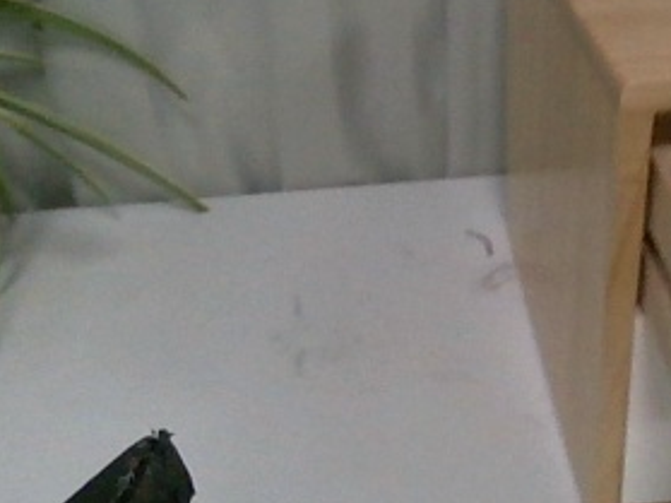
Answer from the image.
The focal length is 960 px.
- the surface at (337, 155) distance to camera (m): 0.653
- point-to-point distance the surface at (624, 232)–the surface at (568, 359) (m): 0.114
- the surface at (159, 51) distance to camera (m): 0.609
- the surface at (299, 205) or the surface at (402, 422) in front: surface at (402, 422)
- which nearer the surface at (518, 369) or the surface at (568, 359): surface at (568, 359)
